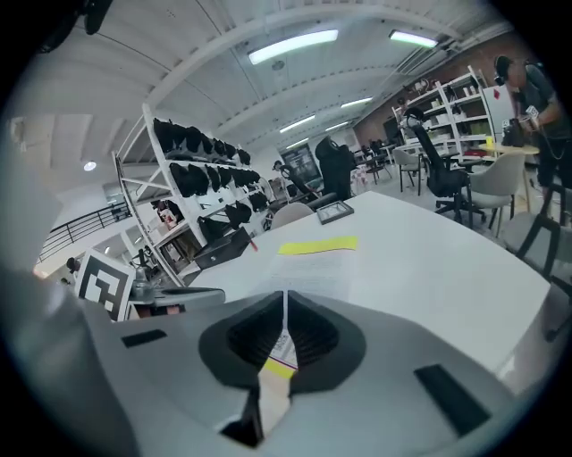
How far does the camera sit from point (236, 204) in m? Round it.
1.3 metres
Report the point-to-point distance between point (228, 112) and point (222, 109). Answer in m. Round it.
0.2 metres
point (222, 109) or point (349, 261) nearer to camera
point (349, 261)
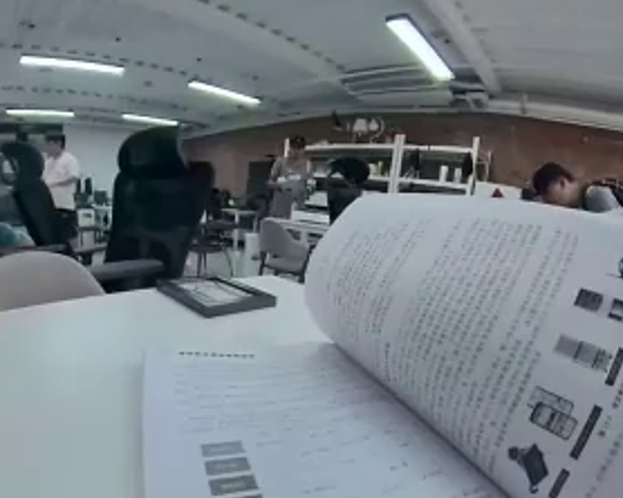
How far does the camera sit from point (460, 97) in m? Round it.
4.1 metres
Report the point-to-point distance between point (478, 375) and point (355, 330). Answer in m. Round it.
0.1 metres
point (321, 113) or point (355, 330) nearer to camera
point (355, 330)
